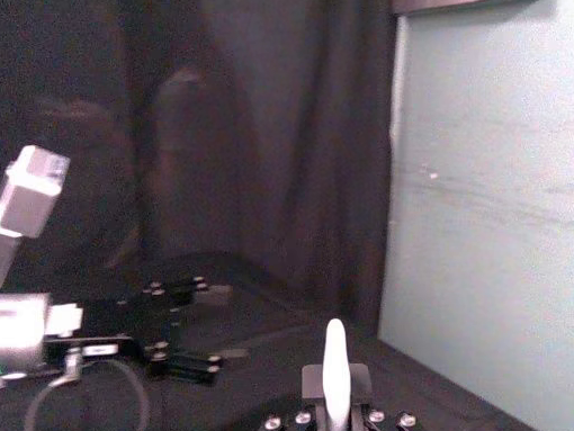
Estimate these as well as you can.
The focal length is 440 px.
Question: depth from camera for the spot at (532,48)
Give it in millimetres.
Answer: roughly 671 mm

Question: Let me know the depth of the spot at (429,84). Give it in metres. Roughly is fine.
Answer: roughly 0.83 m

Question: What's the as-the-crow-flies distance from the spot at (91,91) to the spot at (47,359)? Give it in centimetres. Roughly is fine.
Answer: roughly 51 cm

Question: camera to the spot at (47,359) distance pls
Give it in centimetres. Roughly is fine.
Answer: roughly 34 cm

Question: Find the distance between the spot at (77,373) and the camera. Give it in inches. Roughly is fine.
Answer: roughly 13 in

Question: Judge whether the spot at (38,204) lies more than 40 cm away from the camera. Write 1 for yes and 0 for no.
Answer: 0

